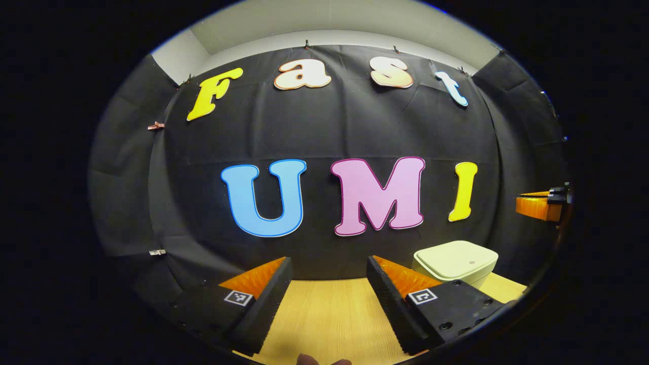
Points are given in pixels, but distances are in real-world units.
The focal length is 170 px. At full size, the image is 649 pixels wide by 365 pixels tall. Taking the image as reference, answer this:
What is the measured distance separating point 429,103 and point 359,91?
31.9 cm

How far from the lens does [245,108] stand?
52.8cm

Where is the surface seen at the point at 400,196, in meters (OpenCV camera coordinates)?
(0.276, 0.043, 0.547)

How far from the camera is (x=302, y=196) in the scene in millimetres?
556

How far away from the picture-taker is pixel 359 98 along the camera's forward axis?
53.4 centimetres

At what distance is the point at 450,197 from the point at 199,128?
115.5cm

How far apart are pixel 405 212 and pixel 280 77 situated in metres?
0.797

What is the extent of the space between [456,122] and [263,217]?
3.149 feet

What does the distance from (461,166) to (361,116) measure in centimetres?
49.4

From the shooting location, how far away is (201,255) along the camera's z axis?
53.8 cm

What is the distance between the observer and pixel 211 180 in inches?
21.23

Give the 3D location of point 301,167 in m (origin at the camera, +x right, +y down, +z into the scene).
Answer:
(-0.080, -0.076, 0.547)

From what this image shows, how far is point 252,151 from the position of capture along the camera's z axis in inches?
21.23

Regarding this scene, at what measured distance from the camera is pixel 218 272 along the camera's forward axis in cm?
55.6

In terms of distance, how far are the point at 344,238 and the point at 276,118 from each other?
566mm

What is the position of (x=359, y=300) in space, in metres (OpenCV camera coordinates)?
(0.132, 0.504, 0.475)

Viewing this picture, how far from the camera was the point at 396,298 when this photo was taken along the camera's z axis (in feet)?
0.219

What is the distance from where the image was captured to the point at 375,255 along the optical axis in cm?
57.8
